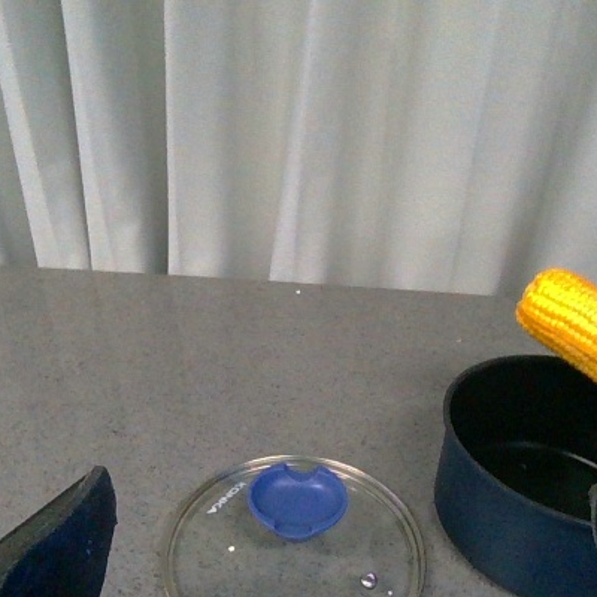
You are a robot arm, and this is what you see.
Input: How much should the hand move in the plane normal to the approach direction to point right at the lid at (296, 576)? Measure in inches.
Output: 0.3 to the left, 9.1 down
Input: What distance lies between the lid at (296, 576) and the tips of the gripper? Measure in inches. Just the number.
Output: 11.6
